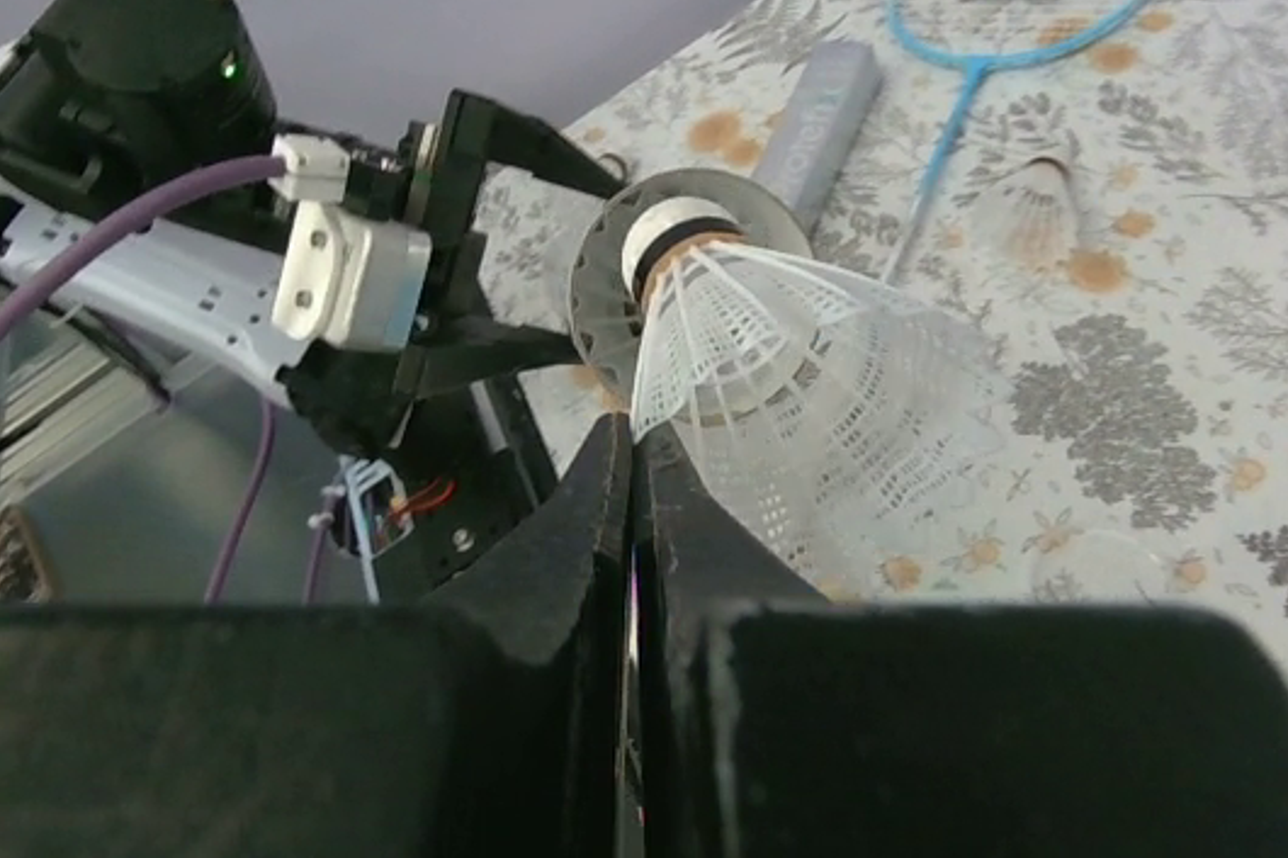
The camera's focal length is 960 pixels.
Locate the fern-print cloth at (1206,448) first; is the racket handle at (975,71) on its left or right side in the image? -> left
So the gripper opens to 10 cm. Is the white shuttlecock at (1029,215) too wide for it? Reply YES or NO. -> NO
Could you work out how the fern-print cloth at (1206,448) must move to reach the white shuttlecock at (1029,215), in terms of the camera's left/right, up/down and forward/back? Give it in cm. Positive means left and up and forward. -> [4.1, 13.0, 12.2]
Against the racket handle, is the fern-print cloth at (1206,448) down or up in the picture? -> down
